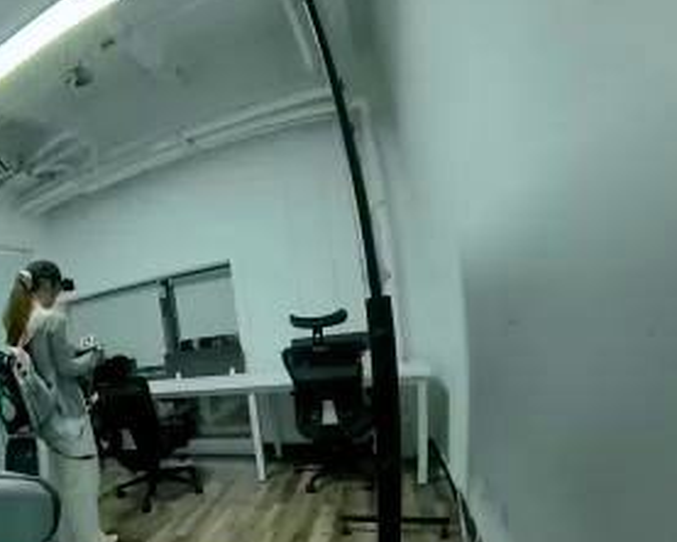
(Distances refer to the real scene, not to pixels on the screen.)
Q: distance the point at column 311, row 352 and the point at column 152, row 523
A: 1.5 metres.
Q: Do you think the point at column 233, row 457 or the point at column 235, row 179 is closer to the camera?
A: The point at column 233, row 457.
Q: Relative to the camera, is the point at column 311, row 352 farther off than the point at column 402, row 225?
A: No.
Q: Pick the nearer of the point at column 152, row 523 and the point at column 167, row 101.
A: The point at column 152, row 523.
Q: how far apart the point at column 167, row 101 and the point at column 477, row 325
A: 3.2 metres.
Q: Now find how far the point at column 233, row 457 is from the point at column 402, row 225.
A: 2.4 metres.
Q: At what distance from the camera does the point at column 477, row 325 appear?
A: 1.7 metres.
